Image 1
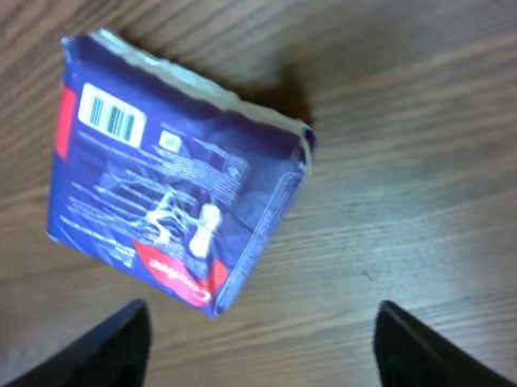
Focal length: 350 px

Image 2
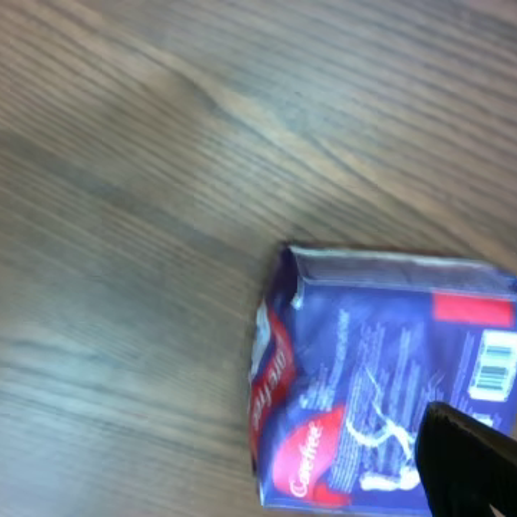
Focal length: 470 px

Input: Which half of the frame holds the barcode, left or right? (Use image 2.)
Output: Right
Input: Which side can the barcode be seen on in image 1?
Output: Left
